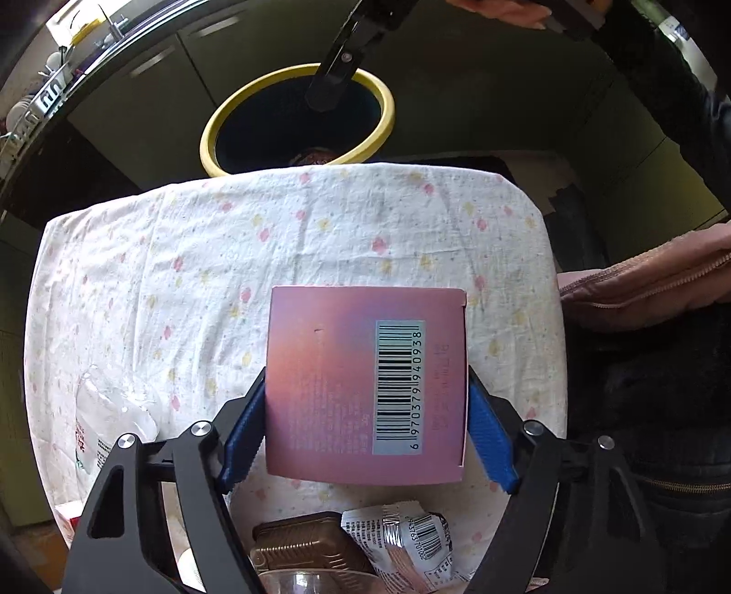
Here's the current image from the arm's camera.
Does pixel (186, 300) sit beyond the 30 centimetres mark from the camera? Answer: No.
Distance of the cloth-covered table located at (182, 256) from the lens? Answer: Approximately 18.2 centimetres.
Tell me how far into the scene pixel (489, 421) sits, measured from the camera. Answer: Approximately 7.8 centimetres.
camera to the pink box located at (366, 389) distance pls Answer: Approximately 9.2 centimetres.
